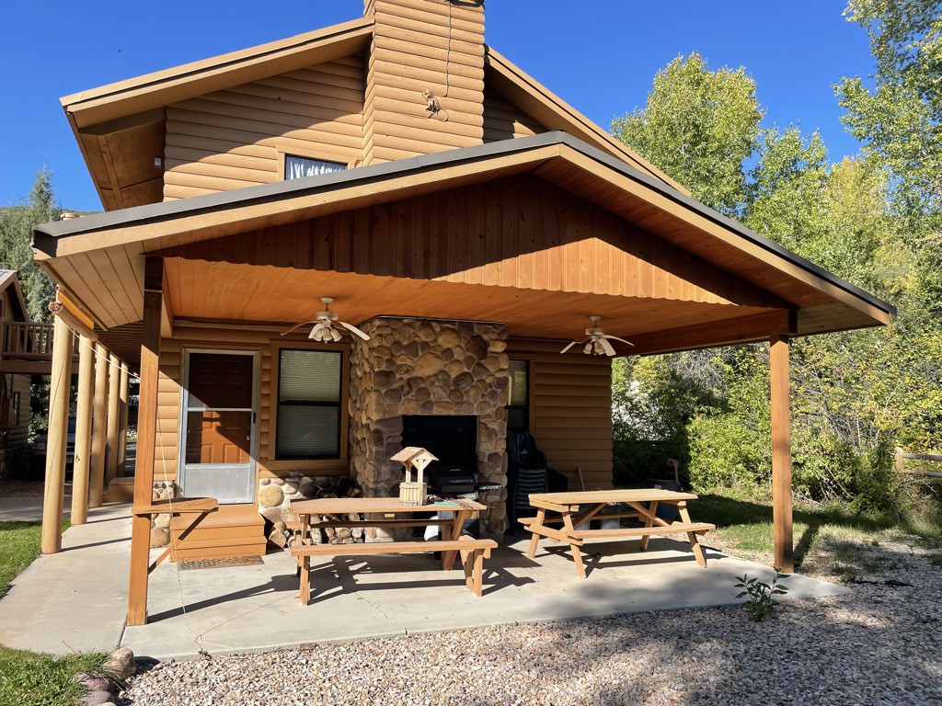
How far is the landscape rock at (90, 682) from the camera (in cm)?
359.4
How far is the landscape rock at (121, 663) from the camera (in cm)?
385.4
